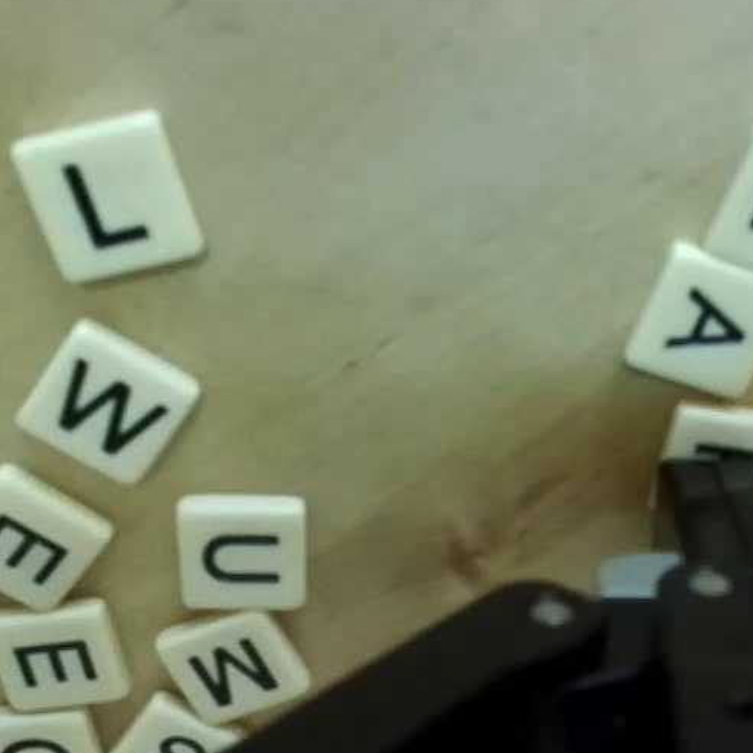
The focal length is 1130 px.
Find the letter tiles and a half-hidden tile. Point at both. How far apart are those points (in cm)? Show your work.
Letter tiles: pixel (109, 403), depth: about 15.6 cm
Half-hidden tile: pixel (736, 431), depth: about 17.0 cm
Difference in the image plane: about 9.0 cm
Depth difference = 17.0 - 15.6 = 1.4 cm
Distance = sqrt(difference in the image plane^2 + depth difference^2) = sqrt(9.0^2 + 1.4^2) = 9.1 cm
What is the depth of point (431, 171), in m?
0.15
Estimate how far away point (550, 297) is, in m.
0.16
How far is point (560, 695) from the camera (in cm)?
11.8
